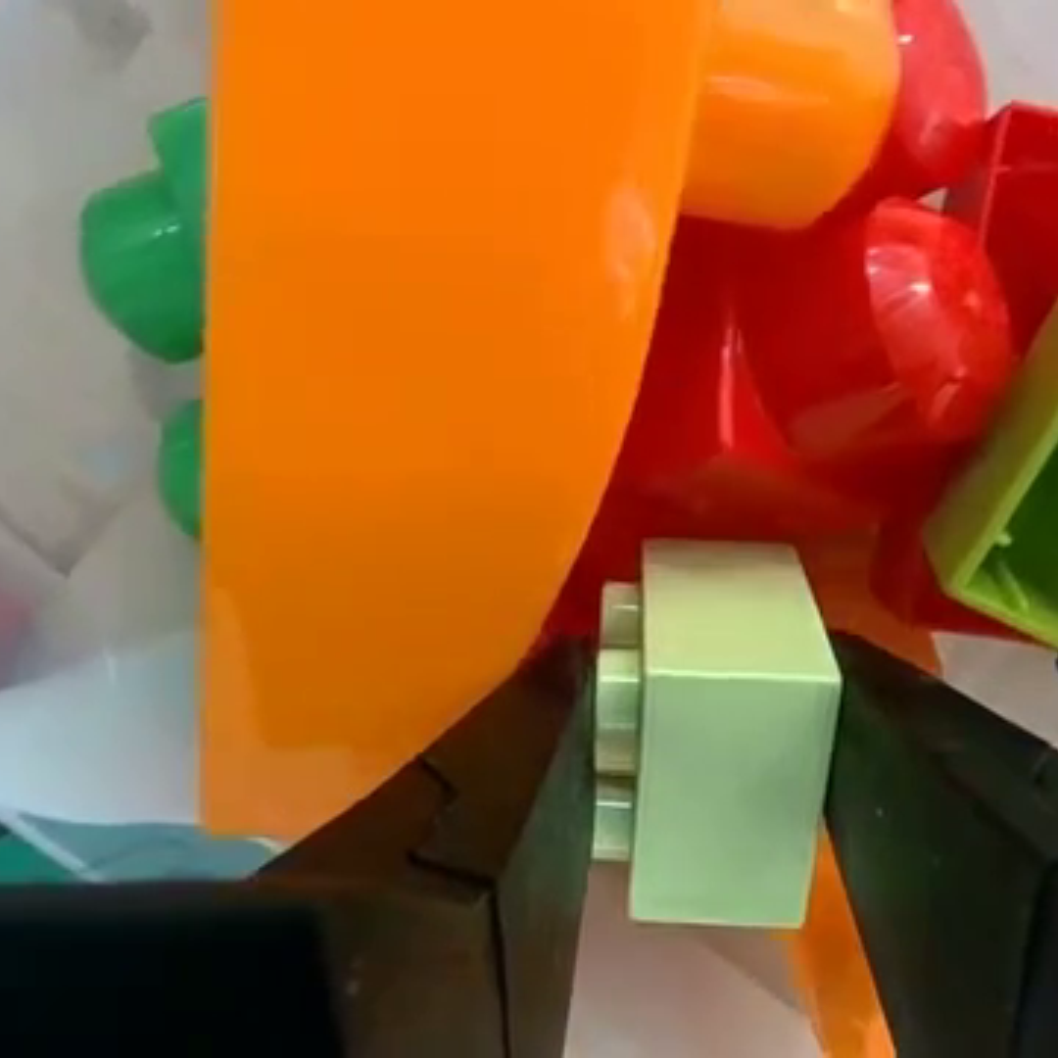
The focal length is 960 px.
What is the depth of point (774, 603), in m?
0.103
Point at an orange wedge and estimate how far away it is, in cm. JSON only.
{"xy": [442, 383], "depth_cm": 8.2}
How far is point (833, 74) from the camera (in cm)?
9.0
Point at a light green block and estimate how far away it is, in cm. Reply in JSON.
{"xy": [718, 730], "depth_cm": 9.1}
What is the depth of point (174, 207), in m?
0.127
